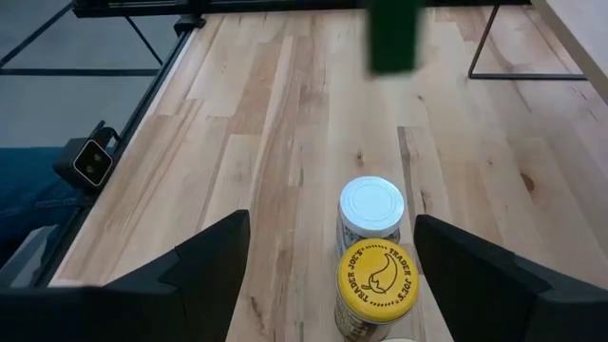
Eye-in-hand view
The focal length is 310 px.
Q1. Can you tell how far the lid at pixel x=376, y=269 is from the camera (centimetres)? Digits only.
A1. 18.4

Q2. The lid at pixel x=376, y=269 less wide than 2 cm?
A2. No.

